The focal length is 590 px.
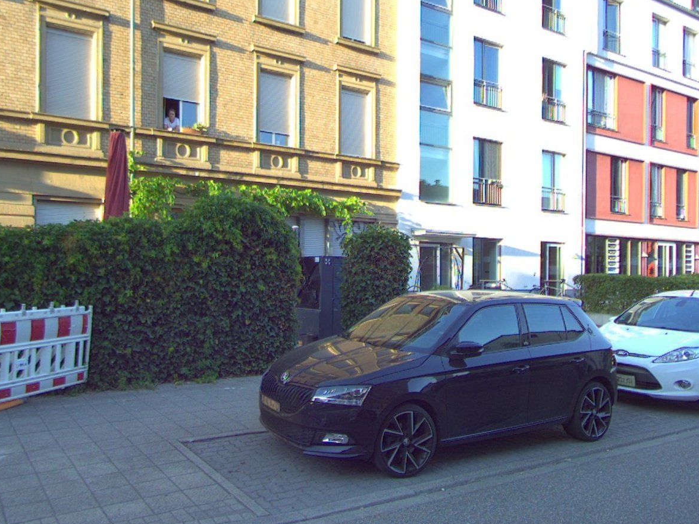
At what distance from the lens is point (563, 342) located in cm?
617

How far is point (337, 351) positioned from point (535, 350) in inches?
78.4

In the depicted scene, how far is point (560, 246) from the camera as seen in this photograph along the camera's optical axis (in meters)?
25.3

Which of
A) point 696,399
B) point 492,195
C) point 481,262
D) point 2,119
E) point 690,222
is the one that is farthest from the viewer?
point 690,222

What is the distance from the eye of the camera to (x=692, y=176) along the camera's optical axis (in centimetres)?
3184

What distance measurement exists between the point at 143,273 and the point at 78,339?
3.92ft

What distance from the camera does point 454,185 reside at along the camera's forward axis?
846 inches

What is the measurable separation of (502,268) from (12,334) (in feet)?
63.2

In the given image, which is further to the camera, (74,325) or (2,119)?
(2,119)

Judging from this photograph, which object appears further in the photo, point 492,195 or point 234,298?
point 492,195

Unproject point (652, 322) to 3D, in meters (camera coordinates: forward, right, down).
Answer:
(8.39, 4.08, 0.80)

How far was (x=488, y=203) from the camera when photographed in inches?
887

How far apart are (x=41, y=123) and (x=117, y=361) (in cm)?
836

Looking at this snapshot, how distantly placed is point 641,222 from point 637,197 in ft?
3.94

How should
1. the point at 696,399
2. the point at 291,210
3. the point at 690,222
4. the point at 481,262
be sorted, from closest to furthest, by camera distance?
the point at 696,399 < the point at 291,210 < the point at 481,262 < the point at 690,222

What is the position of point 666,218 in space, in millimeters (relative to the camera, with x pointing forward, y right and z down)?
(30337, 15342, -2017)

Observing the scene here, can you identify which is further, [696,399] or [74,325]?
[696,399]

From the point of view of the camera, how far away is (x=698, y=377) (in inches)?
301

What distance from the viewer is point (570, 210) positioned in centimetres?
2553

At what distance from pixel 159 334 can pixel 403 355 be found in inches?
171

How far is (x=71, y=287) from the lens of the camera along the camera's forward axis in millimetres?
7364

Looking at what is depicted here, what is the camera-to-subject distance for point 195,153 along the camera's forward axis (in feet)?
51.5

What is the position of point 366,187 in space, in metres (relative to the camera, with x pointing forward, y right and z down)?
(19.00, 0.49, -2.28)
